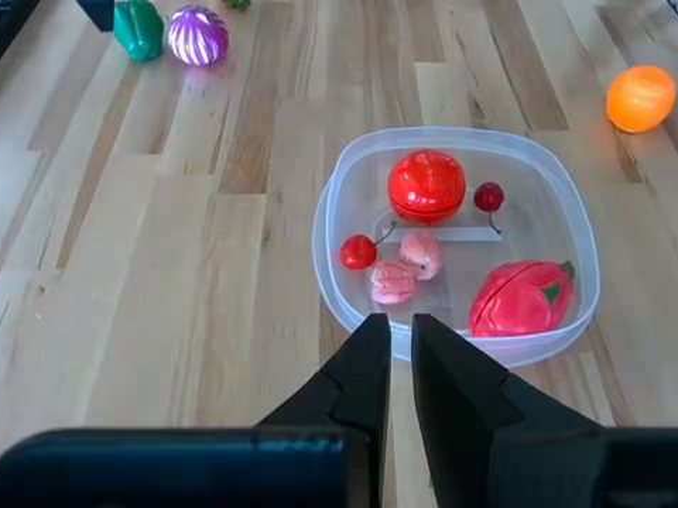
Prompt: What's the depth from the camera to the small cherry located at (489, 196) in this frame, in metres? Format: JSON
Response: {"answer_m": 0.332}

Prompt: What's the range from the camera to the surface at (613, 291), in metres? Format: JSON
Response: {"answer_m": 0.314}

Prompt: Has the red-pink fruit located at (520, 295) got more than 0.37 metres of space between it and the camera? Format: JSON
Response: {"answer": false}

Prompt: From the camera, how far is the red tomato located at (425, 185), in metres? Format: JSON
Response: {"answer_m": 0.301}

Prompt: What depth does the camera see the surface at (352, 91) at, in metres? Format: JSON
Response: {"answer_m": 0.433}

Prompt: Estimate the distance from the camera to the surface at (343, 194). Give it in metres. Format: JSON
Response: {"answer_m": 0.362}

